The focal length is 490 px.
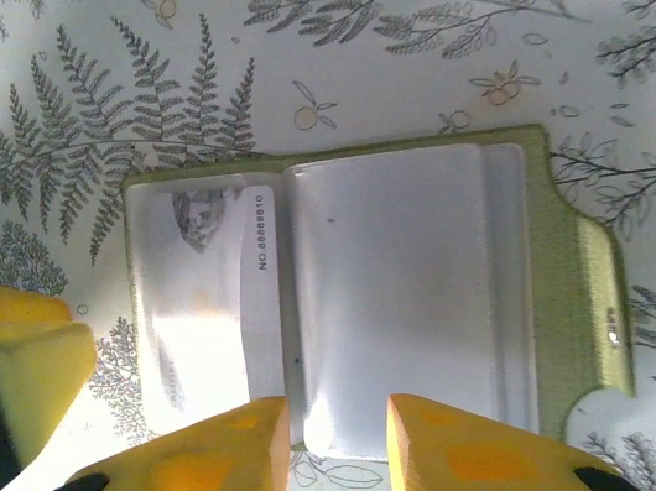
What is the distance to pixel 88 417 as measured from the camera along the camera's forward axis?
0.216 m

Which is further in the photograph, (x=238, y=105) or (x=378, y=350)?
(x=238, y=105)

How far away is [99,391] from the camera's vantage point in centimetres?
21.2

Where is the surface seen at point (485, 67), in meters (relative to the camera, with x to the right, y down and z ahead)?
(0.048, -0.054, 0.144)

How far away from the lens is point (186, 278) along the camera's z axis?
0.176m

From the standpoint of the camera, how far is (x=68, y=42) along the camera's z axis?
0.202 metres

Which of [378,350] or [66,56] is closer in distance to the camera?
[378,350]

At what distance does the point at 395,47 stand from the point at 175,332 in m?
0.126

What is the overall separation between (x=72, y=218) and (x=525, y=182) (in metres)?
0.182

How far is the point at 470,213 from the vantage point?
5.58 inches

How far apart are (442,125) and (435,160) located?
1.5 centimetres

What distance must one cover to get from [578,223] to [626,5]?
61mm

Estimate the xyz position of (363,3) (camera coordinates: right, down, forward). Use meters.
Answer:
(0.012, -0.079, 0.156)

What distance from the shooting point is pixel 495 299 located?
0.463 feet

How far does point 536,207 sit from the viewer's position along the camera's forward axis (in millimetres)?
140

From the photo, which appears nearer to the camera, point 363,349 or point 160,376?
point 363,349

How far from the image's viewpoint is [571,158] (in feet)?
0.453

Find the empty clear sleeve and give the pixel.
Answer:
(410, 299)
